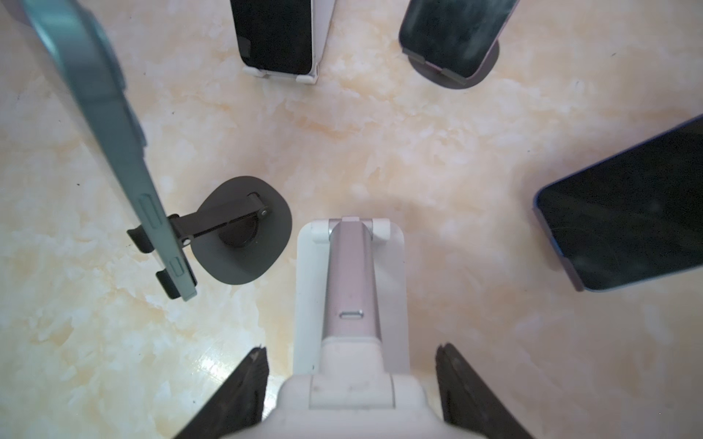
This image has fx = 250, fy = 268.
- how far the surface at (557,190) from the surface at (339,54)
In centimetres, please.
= 21.8
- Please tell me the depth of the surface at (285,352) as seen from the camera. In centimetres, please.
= 18.3
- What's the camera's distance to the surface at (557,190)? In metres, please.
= 0.166
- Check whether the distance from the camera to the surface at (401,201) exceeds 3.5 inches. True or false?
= true
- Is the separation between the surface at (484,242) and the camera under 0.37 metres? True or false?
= true
